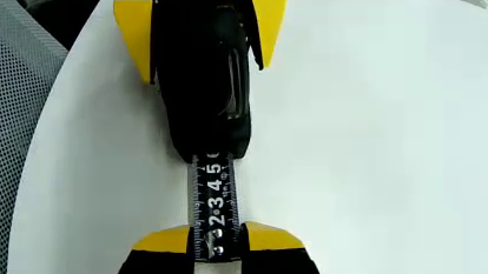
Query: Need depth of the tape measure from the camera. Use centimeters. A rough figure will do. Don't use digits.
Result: fourteen centimetres
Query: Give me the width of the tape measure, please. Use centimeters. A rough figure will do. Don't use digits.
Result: two centimetres
